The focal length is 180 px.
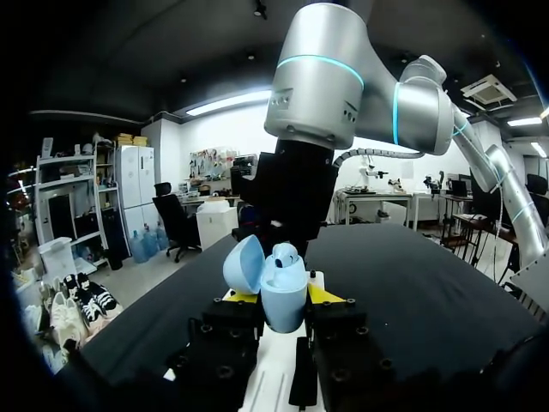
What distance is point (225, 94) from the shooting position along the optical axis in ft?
8.395

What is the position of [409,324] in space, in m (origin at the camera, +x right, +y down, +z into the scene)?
(0.165, 0.145, 0.170)

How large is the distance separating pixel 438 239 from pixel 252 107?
13.698 feet

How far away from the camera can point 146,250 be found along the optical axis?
6.927 feet

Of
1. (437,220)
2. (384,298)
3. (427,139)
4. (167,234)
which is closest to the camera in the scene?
(427,139)

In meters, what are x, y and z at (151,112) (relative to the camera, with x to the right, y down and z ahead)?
(-2.850, -2.189, 2.518)

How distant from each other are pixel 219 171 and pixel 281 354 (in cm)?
347.8

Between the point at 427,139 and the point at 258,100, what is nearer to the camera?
the point at 427,139

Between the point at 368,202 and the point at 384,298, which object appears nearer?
the point at 384,298

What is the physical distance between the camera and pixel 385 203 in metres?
2.892

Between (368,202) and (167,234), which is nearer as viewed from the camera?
(167,234)

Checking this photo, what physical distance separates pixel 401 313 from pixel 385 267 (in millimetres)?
151

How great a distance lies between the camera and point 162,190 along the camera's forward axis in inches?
73.52

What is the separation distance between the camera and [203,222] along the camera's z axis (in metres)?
2.171

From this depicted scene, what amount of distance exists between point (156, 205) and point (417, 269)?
256.4cm

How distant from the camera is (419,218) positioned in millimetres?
2925

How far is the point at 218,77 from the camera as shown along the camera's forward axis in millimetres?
2372

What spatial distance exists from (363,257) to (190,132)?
13.479 feet

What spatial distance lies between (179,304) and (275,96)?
0.327m

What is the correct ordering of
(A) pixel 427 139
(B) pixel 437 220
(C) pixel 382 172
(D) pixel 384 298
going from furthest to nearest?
(B) pixel 437 220 > (C) pixel 382 172 > (D) pixel 384 298 > (A) pixel 427 139

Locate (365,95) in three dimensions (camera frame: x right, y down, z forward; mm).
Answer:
(88, -134, 155)

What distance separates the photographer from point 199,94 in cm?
255.6

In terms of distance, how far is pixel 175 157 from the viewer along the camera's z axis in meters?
3.190
